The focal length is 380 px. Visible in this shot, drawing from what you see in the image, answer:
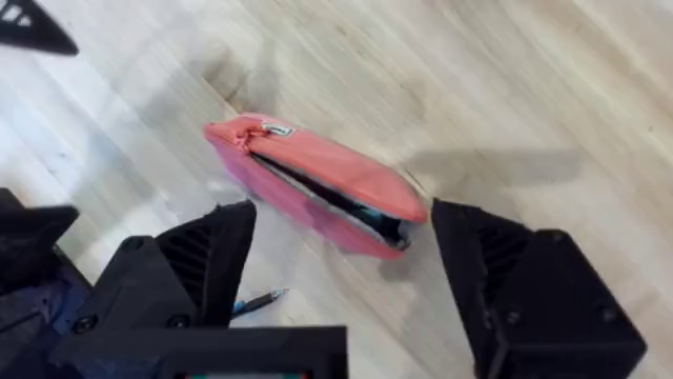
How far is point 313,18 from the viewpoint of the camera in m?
0.420

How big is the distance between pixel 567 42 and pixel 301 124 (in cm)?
28.1

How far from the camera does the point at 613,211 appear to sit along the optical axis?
379mm

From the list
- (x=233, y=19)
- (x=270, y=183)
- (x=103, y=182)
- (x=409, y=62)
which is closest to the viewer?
(x=270, y=183)

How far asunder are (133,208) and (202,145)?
0.394 feet

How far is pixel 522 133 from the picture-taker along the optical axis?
1.278 ft

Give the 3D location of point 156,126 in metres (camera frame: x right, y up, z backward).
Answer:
(-0.220, 0.068, -0.458)

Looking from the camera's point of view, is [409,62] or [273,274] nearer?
[409,62]

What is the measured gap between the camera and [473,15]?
392 millimetres

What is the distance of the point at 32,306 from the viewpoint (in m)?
0.485

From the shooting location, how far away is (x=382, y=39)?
1.340 feet

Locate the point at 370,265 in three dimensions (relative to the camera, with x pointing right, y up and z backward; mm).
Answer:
(32, -90, -422)

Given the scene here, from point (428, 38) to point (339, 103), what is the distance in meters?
0.115

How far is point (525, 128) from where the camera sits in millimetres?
389

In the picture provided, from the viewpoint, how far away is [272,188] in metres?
0.370

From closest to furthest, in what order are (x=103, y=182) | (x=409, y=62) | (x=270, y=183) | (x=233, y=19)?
(x=270, y=183) < (x=409, y=62) < (x=233, y=19) < (x=103, y=182)

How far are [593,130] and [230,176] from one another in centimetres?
38.5

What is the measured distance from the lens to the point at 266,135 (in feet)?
1.162

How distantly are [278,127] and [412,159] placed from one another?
14.4 cm

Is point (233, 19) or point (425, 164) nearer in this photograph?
point (425, 164)

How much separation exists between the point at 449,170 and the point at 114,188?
399 mm

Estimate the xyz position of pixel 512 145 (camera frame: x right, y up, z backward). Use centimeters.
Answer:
(17.4, 3.9, -39.2)
